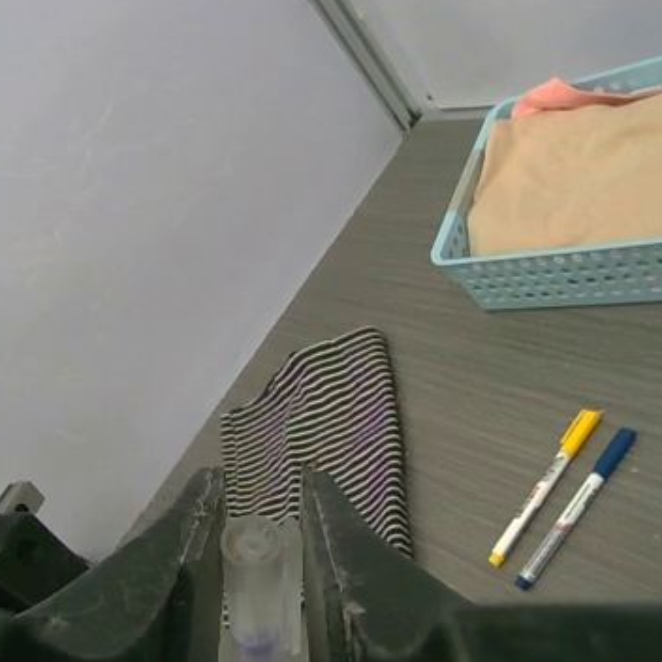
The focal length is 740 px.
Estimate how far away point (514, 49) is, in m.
0.801
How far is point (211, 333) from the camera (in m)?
0.929
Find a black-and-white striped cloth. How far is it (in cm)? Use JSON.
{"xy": [326, 414], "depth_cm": 73.9}
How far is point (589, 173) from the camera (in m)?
0.620
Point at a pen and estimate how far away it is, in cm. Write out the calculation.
Pixel: (627, 437)
Edges: (521, 587), (631, 429)
Apparent span = √((631 − 521)² + (587 − 429)²) = 193 px
True span ≈ 14.0 cm
Depth = focal length × true span / apparent span = 740 × 14.0 / 193 = 53.7 cm
